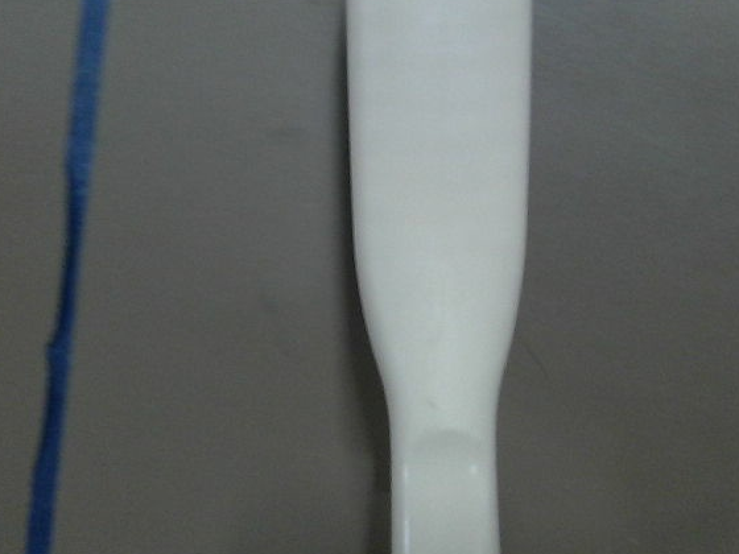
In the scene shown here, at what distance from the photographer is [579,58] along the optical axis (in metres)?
0.183

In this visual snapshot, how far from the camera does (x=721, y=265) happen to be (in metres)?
0.182

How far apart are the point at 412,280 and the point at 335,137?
0.076 metres

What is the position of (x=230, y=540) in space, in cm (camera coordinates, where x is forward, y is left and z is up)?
(21.4, 4.9, -9.2)

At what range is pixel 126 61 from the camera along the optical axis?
0.669ft

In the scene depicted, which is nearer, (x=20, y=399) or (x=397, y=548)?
(x=397, y=548)

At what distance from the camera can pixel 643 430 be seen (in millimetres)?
190

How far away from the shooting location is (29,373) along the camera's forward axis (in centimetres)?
21.9

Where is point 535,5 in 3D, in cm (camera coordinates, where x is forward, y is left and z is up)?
(18.3, -5.0, 8.2)

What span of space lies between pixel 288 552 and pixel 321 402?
0.179ft

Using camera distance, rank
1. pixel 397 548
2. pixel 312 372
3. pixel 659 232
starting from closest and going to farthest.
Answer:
pixel 397 548
pixel 659 232
pixel 312 372

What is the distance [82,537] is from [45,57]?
0.168m

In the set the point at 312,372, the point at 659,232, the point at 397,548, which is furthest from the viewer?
the point at 312,372

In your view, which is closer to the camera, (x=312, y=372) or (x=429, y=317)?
(x=429, y=317)

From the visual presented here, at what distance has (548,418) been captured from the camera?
19.4cm

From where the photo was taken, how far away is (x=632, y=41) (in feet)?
0.591

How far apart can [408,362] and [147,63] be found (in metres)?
0.138

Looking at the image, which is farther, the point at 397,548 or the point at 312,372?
the point at 312,372

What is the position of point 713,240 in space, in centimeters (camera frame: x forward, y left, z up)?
(18.2, -10.4, 1.1)

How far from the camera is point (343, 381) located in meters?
0.203

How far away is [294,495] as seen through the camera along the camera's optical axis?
20.9 cm

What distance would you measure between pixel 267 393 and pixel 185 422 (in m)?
0.032
